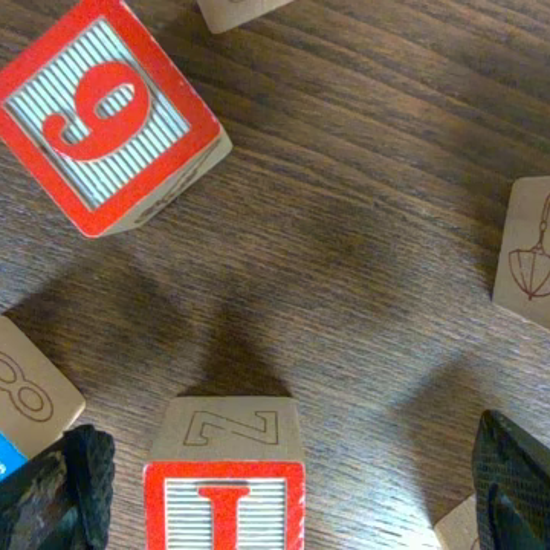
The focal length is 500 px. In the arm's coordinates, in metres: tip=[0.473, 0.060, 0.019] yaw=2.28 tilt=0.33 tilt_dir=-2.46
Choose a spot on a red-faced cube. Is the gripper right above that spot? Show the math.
Red-faced cube: pixel (93, 107)
Where the gripper would land: (270, 451)
Gap right in the picture ≈ -0.030 m
Gap up in the picture ≈ 0.063 m
Picture right, in the arm's axes = (cos(yaw), sin(yaw)) = (cos(2.28), sin(2.28)) = (-0.651, 0.759)
Picture up, in the arm's axes = (-sin(yaw), cos(yaw)) = (-0.759, -0.651)
Move = gap right × picture right + gap up × picture up = -0.030 × (-0.651, 0.759) + 0.063 × (-0.759, -0.651) = (-0.028, -0.064) m
Target = tip + move = (0.473, 0.060) + (-0.028, -0.064) = (0.445, -0.004) m
Distance to move = √((-0.028)² + (-0.064)²) = 0.070 m
Lined up (within 0.02 m)? 0.070 ≥ 0.02, so no
